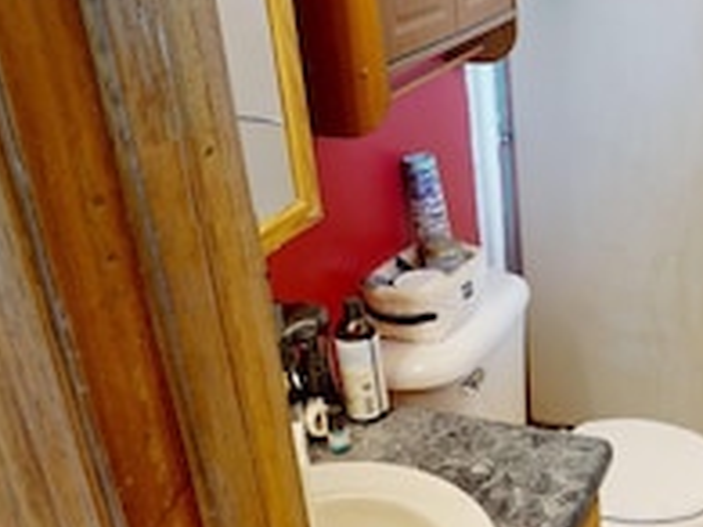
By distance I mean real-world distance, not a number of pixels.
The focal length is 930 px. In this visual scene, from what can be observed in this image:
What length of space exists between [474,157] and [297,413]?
104 cm

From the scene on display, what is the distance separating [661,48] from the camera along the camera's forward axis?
6.91 feet

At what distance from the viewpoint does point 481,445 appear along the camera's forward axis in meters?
1.51

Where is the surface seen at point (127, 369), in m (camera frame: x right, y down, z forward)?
(-0.09, 0.05, 0.49)

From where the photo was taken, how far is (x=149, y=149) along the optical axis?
467mm

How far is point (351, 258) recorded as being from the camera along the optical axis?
1.90 metres

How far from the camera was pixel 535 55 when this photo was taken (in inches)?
90.0

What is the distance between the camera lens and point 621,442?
81.2 inches

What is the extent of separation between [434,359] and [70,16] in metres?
1.40

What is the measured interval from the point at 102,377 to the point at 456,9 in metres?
1.24

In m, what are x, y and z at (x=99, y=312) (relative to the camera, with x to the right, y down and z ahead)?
(-0.10, 0.02, 0.47)

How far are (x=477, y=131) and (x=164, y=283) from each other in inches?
76.7

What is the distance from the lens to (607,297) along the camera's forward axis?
8.05 ft

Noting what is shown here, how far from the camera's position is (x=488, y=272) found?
206 centimetres

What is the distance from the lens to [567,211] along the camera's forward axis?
7.91 ft

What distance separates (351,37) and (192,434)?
929 millimetres

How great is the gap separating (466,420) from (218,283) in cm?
113

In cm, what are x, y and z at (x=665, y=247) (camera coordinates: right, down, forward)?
(81, -4, 231)
